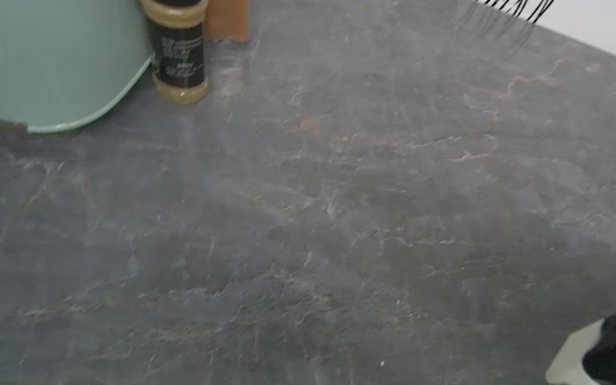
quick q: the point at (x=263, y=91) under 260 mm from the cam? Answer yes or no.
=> no
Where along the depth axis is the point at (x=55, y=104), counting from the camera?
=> Roughly 25.7 cm.
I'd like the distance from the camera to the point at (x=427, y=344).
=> 24.7 cm.
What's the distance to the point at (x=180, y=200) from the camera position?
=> It's 27.4 cm away.
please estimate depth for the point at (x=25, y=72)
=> I'd say 23.6 cm.
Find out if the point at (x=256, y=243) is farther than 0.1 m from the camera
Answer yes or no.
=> yes
